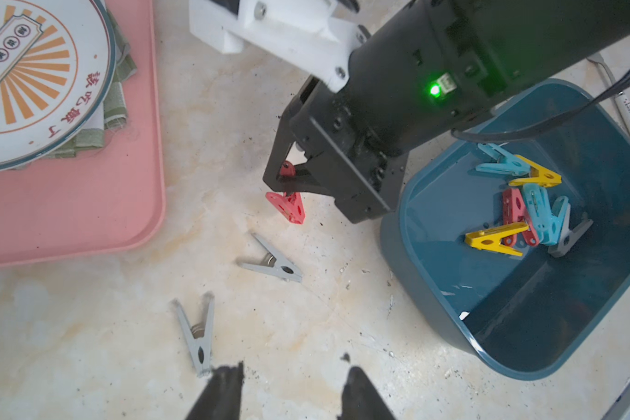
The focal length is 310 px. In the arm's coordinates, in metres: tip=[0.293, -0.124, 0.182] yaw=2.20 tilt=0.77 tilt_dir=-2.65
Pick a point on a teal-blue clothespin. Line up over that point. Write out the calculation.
Teal-blue clothespin: pixel (508, 165)
Where the gripper would land: (252, 326)
Error right in the picture ≈ 0.255 m
Error up in the picture ≈ 0.142 m
Picture right, in the arm's axes = (cos(yaw), sin(yaw)) = (cos(2.20), sin(2.20)) = (-0.589, 0.808)
Picture up, in the arm's axes = (-sin(yaw), cos(yaw)) = (-0.808, -0.589)
Move = error right * picture right + error up * picture up = 0.255 * (-0.589, 0.808) + 0.142 * (-0.808, -0.589) = (-0.265, 0.122) m
New position = tip + move = (0.293, -0.124) + (-0.265, 0.122) = (0.028, -0.002) m
Length of the move = sqrt((-0.265)^2 + 0.122^2) = 0.292 m
Lined up to begin with (within 0.02 m)? 0.292 >= 0.02, so no
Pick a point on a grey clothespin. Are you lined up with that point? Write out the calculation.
Grey clothespin: pixel (197, 334)
Where the gripper would land: (252, 326)
Error right in the picture ≈ -0.044 m
Error up in the picture ≈ -0.005 m
Picture right, in the arm's axes = (cos(yaw), sin(yaw)) = (cos(2.20), sin(2.20)) = (-0.589, 0.808)
Picture up, in the arm's axes = (-sin(yaw), cos(yaw)) = (-0.808, -0.589)
Move = error right * picture right + error up * picture up = -0.044 * (-0.589, 0.808) + (-0.005) * (-0.808, -0.589) = (0.030, -0.033) m
New position = tip + move = (0.293, -0.124) + (0.030, -0.033) = (0.323, -0.157) m
Length of the move = sqrt(0.030^2 + (-0.033)^2) = 0.045 m
Lined up (within 0.02 m)? 0.045 >= 0.02, so no
